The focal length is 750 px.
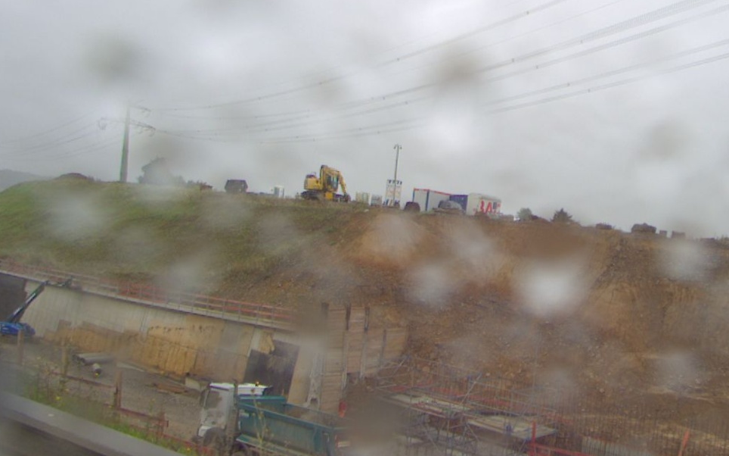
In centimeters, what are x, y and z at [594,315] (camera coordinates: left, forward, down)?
(-1740, 5450, 628)

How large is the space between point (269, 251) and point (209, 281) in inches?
220

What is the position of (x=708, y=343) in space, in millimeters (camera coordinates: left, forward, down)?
(-24903, 50882, 7966)

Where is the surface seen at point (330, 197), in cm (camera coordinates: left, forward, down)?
(346, 8138, -308)

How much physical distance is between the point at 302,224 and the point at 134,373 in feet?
66.5

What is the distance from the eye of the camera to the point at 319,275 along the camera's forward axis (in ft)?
197

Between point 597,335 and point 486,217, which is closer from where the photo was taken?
point 597,335

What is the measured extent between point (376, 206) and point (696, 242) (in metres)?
30.9

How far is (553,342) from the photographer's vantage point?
5337 centimetres

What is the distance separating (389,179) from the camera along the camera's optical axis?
77295mm

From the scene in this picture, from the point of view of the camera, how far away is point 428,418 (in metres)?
44.3

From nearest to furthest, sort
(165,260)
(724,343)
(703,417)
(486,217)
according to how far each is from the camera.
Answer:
(703,417) < (724,343) < (486,217) < (165,260)

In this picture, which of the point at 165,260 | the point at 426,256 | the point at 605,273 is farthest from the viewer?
the point at 165,260

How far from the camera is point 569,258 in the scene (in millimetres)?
62283

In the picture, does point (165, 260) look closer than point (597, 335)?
No

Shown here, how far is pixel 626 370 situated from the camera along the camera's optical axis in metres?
48.2

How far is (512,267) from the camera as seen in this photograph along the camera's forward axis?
64.5 metres

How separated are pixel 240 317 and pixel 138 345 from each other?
13.7m

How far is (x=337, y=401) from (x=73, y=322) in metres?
32.2

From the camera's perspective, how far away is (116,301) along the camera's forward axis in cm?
6868

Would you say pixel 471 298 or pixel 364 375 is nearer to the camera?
pixel 364 375

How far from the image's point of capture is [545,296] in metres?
59.3

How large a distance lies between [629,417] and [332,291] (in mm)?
23752
